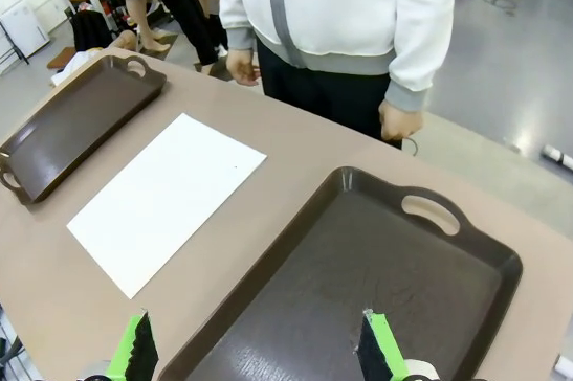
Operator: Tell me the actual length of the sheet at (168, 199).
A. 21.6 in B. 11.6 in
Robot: B
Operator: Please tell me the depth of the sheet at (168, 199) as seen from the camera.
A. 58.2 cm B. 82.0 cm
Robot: A
